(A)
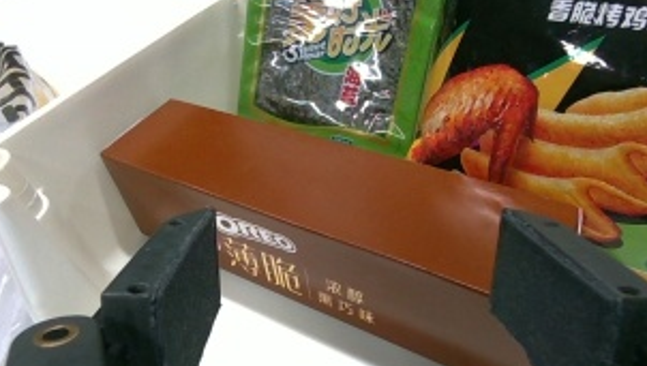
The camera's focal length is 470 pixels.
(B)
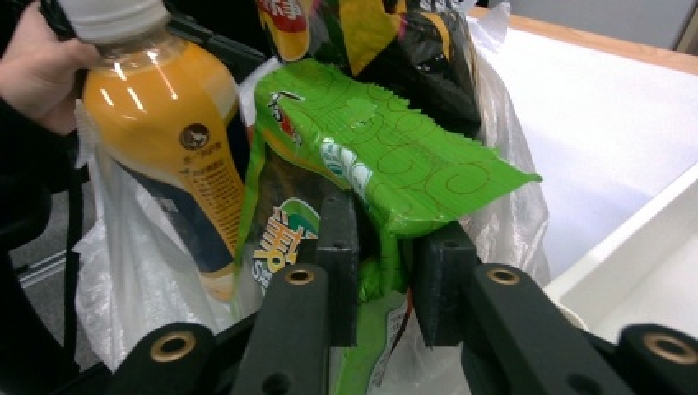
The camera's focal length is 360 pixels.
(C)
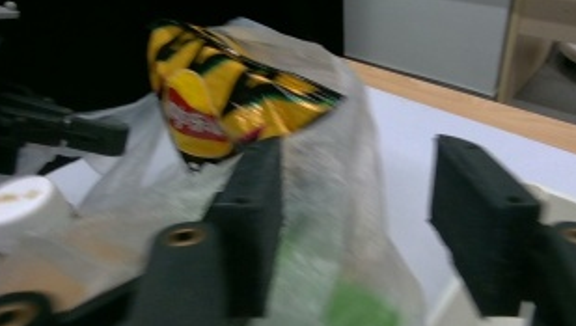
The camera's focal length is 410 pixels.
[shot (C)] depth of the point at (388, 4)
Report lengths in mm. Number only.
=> 1475
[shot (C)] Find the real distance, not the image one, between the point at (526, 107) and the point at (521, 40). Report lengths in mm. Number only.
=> 264
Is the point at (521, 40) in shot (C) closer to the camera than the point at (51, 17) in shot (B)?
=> no
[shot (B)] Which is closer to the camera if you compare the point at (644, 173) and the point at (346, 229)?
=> point at (346, 229)
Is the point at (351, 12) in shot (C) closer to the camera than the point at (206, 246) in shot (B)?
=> no
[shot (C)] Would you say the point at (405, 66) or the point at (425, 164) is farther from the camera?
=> point at (405, 66)
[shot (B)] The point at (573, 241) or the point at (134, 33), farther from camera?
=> point at (573, 241)
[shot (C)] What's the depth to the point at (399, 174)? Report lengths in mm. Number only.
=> 399
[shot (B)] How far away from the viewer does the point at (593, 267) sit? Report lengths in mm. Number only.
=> 110
